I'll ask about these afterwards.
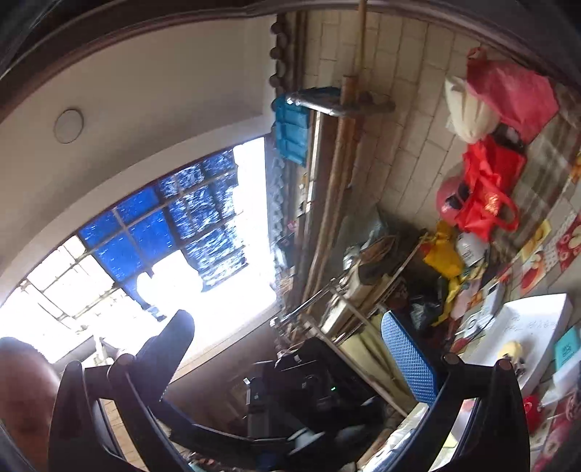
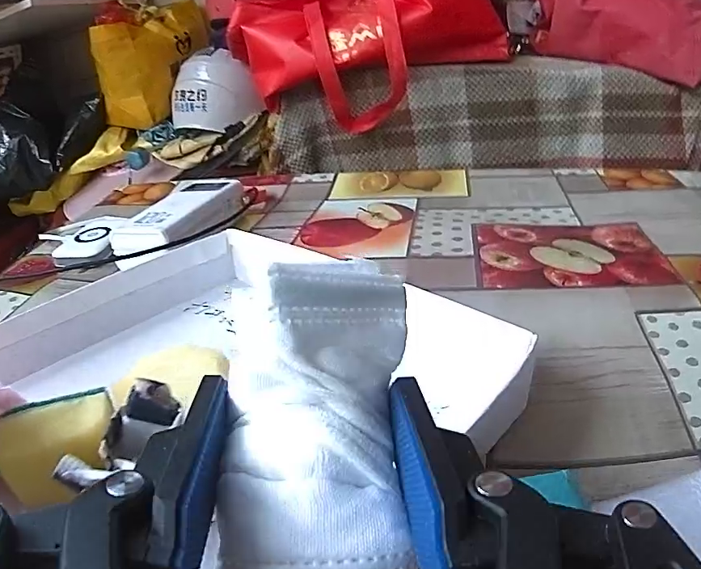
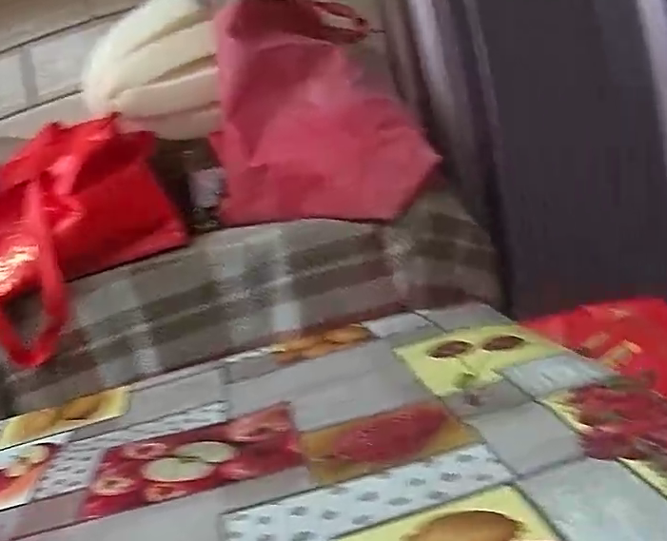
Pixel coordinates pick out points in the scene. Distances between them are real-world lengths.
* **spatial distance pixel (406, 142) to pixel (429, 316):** 0.7ft.
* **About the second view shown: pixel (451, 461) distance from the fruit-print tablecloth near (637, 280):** 1.0ft.
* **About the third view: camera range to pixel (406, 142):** 2.3ft.
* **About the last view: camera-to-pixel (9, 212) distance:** 2.3ft.
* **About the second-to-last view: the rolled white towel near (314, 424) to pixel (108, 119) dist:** 3.2ft.
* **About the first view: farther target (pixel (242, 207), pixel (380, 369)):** Pixel (242, 207).
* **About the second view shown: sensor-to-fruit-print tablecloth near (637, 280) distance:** 1.1ft.
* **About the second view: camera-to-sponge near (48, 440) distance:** 0.5ft.
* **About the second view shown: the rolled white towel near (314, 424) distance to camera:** 0.3ft.
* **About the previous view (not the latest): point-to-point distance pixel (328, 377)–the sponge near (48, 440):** 0.4ft.
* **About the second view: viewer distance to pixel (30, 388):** 0.9ft.
